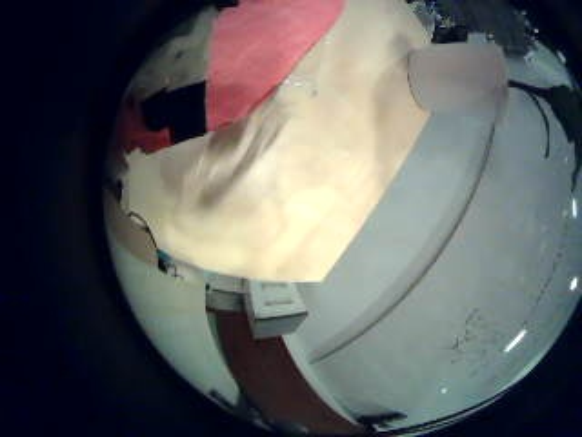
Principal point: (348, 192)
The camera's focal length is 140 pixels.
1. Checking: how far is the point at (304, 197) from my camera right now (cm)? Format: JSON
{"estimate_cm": 22.1}
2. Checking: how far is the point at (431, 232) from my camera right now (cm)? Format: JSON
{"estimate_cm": 59.1}
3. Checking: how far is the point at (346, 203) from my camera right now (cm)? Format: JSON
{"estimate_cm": 28.0}
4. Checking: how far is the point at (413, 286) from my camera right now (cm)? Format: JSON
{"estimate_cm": 54.5}
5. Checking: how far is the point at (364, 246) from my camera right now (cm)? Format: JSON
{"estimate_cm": 78.8}
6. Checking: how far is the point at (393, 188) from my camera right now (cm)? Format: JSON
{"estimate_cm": 80.1}
